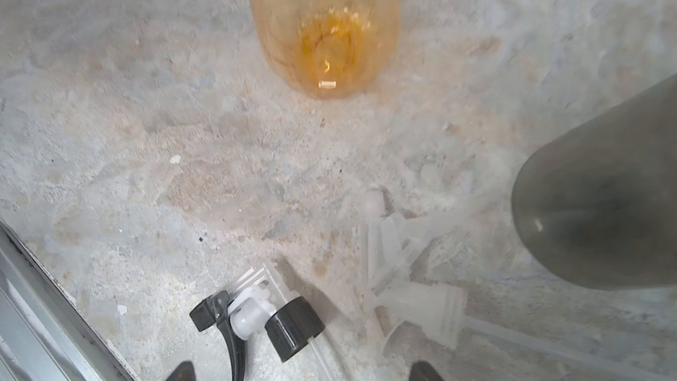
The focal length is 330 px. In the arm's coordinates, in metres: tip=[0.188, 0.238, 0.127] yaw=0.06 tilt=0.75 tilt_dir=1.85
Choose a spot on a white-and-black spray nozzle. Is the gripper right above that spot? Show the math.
White-and-black spray nozzle: pixel (256, 302)
Going straight down, the gripper lands at: (341, 327)
Error right in the image ≈ -0.049 m
Error up in the image ≈ 0.015 m
Image right, in the arm's axes = (cos(yaw), sin(yaw)) = (cos(0.06), sin(0.06)) = (0.998, 0.060)
Image up, in the arm's axes = (-sin(yaw), cos(yaw)) = (-0.060, 0.998)
Move = error right × image right + error up × image up = -0.049 × (0.998, 0.060) + 0.015 × (-0.060, 0.998) = (-0.050, 0.012) m
Target = tip + move = (0.188, 0.238) + (-0.050, 0.012) = (0.138, 0.250) m
Distance to move = √((-0.050)² + 0.012²) = 0.051 m
Lined up (within 0.02 m)? 0.051 ≥ 0.02, so no
